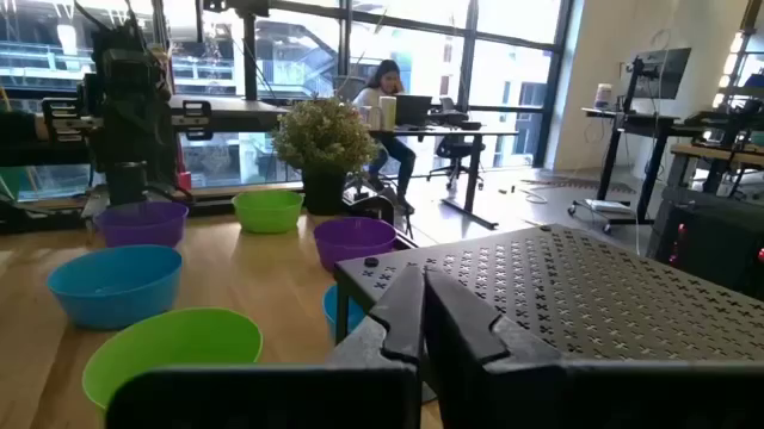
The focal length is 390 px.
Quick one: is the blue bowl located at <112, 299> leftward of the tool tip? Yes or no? yes
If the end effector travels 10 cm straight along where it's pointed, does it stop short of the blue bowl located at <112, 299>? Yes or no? yes
